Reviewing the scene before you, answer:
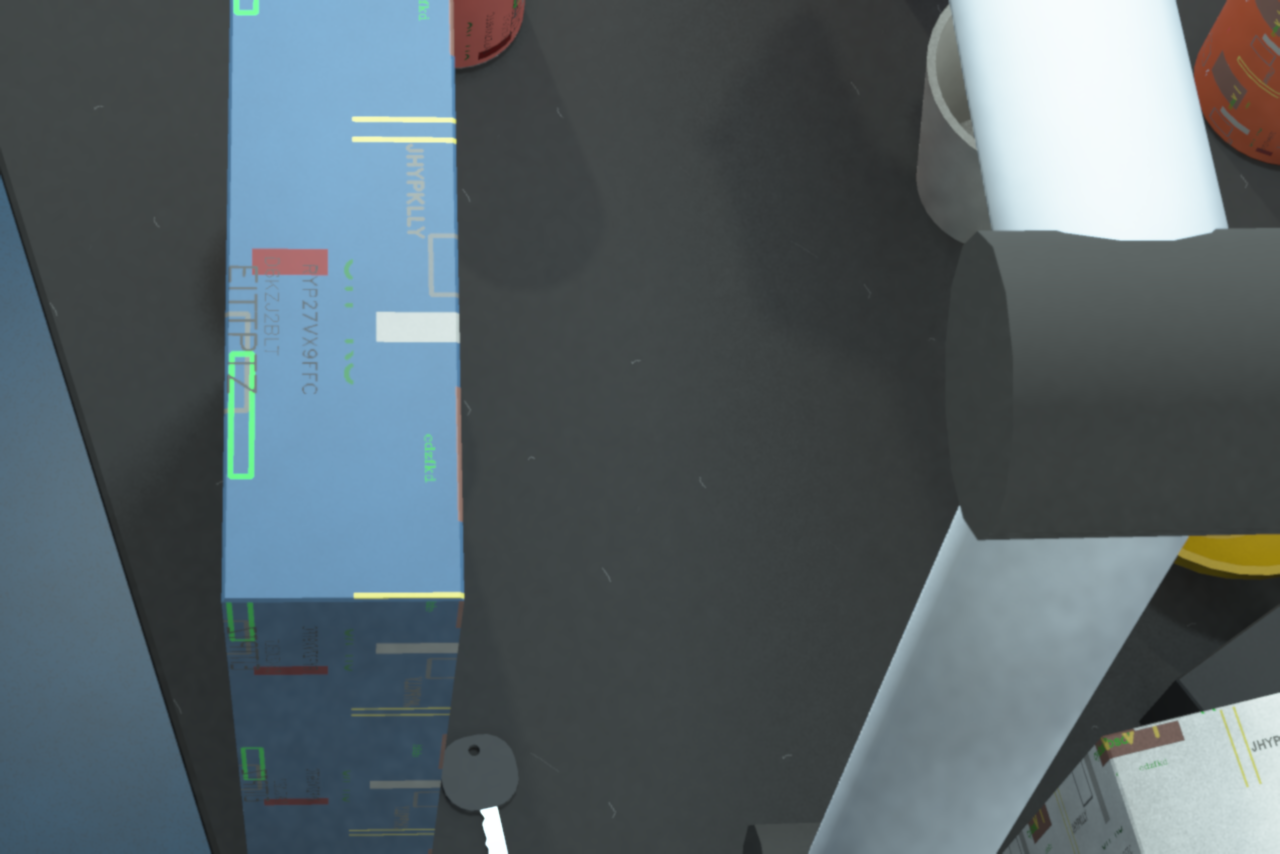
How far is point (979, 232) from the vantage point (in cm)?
51.3

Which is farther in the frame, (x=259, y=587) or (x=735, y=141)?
(x=735, y=141)

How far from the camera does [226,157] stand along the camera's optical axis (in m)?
1.078

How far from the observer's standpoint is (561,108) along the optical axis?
109.9cm

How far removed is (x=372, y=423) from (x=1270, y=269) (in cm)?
26.4

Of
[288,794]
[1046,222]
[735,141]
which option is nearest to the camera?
[1046,222]

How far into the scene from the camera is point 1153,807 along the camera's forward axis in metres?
0.853

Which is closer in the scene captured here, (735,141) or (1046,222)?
(1046,222)

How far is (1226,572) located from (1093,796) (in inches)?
6.24

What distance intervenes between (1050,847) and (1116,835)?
0.069 metres

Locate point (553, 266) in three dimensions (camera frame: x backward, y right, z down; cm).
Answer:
(-107.4, -3.1, -5.8)

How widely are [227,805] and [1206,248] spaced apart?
1.830 ft

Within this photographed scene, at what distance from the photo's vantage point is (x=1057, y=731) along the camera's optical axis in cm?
62.0

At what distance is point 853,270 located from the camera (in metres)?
1.085

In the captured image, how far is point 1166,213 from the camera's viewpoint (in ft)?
1.682

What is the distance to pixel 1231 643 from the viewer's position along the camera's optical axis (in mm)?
990

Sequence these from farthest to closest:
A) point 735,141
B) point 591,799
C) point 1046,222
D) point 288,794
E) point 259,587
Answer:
point 735,141, point 591,799, point 288,794, point 259,587, point 1046,222

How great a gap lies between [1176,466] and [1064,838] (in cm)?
43.8

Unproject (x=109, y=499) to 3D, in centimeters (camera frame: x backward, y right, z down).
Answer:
(-102.5, -18.3, 2.5)

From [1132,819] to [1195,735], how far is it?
32 millimetres

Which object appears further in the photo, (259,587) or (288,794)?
(288,794)

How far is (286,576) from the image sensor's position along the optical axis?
0.687 m

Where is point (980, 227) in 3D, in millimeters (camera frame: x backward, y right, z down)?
(-1073, 123, -72)
